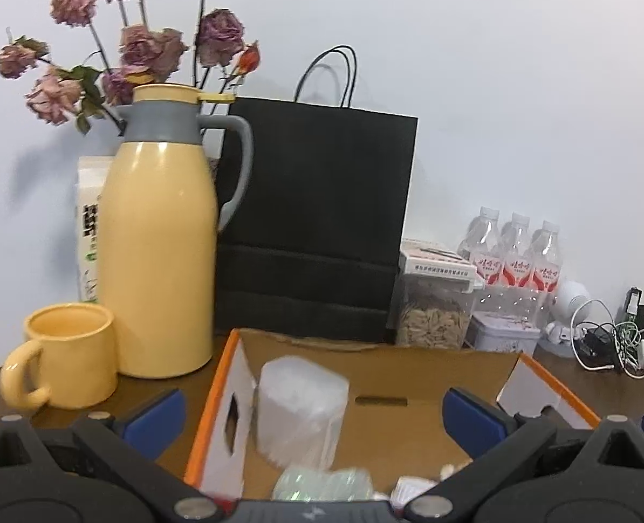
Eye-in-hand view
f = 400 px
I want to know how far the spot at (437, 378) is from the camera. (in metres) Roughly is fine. Close to 0.42 metres.
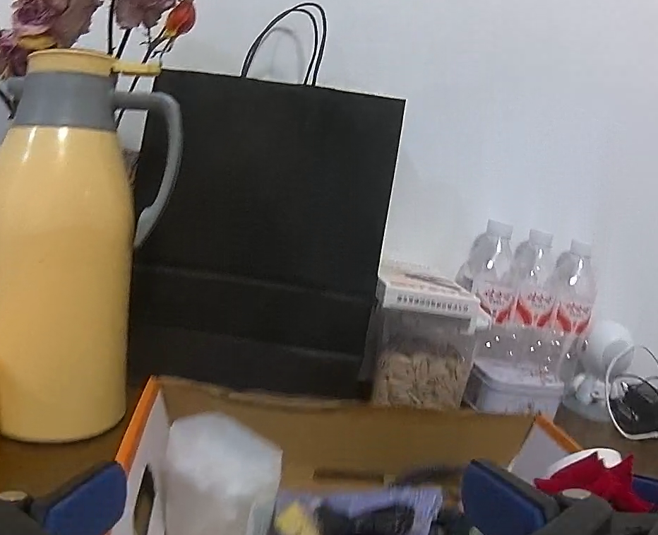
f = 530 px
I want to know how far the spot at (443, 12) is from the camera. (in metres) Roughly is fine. Close to 0.60 metres.
